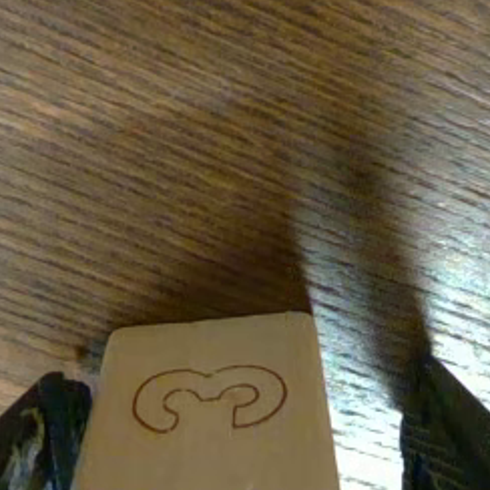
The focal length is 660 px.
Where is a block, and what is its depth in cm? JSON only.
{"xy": [205, 458], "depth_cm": 7.1}
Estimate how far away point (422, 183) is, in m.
0.081
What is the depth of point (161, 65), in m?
0.075
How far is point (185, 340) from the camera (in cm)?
8.9
